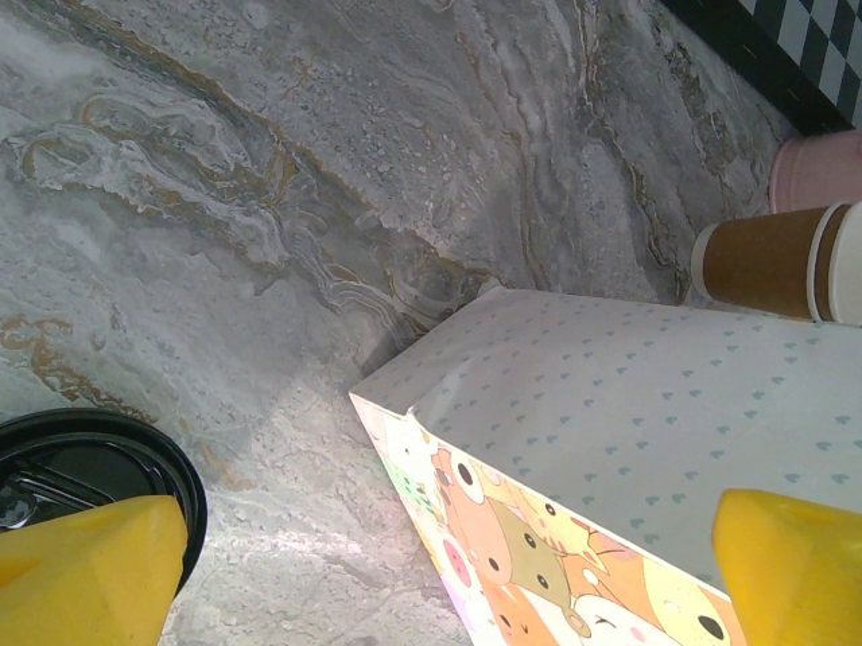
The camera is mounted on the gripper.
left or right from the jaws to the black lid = Left.
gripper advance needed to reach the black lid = 8cm.
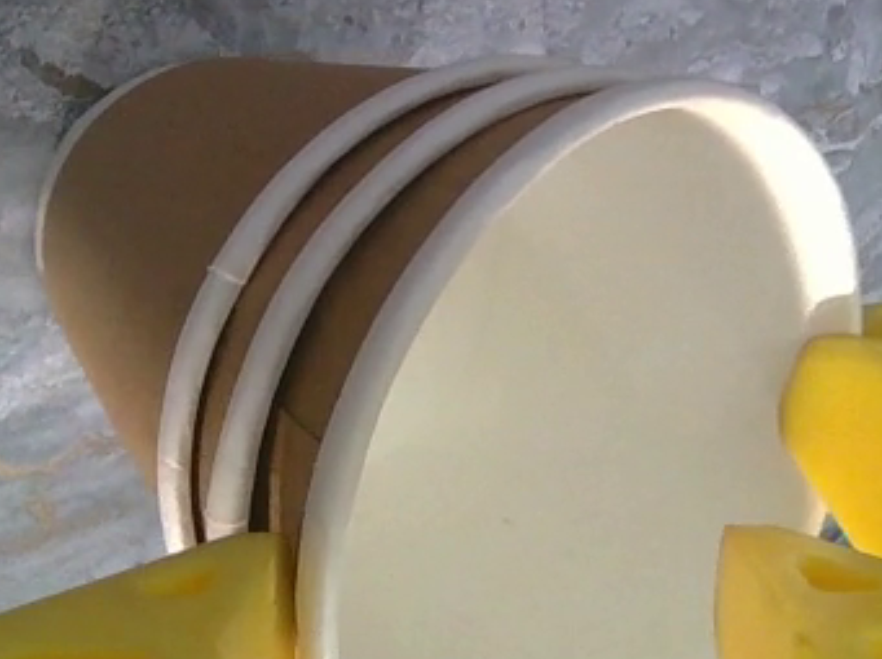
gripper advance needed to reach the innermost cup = 4cm.
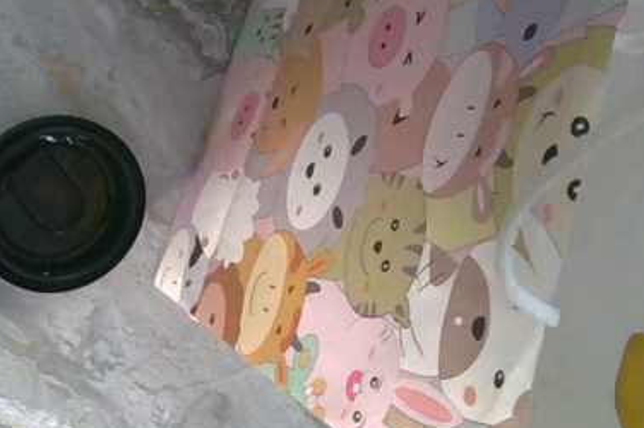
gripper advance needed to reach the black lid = 24cm.
